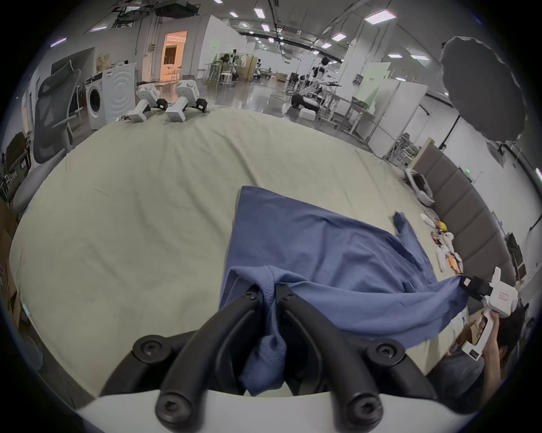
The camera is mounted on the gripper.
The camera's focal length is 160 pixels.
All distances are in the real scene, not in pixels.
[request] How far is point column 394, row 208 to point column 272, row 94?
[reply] 513.9cm.
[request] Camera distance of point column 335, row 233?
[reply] 33.1cm.
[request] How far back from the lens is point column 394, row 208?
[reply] 50.6cm.
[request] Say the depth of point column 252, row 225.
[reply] 28.7cm.
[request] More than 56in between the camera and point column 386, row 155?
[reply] Yes.
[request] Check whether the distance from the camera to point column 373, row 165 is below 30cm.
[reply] No.
